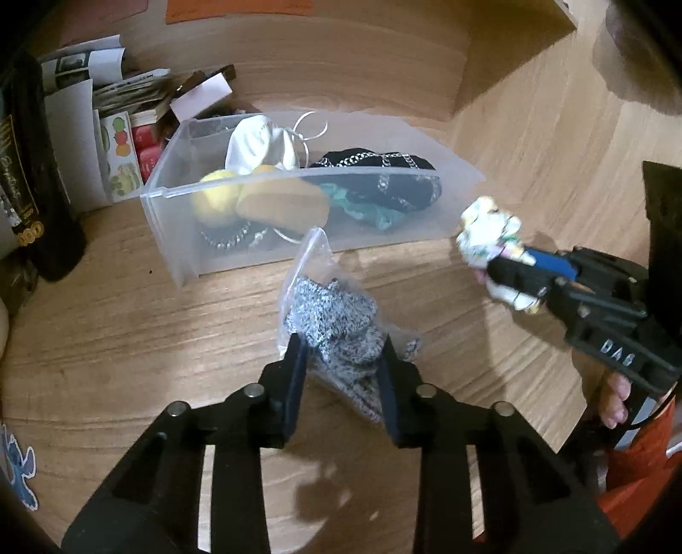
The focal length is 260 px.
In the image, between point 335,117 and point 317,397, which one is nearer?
point 317,397

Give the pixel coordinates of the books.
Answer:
[128, 110]

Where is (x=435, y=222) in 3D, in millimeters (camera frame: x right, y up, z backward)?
(85, 46, -219)

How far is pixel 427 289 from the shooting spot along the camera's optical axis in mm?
194

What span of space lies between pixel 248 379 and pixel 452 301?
6.09 inches

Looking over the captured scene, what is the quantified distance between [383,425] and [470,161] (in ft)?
1.623

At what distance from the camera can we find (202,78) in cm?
20.7

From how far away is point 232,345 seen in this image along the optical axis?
14.2 cm

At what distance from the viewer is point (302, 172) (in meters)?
0.139

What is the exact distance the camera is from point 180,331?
140mm

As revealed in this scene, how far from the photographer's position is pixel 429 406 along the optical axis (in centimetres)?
7.0

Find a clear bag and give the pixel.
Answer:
(336,324)

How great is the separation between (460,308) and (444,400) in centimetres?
13.0

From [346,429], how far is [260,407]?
2.69 inches

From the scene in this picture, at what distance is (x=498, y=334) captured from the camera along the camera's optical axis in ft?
0.571

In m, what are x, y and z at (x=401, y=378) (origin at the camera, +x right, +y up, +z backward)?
(0.022, -0.037, -0.086)

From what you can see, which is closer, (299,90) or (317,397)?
(317,397)

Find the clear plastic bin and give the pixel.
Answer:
(238, 238)

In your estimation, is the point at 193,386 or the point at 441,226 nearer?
the point at 193,386

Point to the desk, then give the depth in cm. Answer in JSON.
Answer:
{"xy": [128, 341], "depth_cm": 12.6}

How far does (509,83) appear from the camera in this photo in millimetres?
286
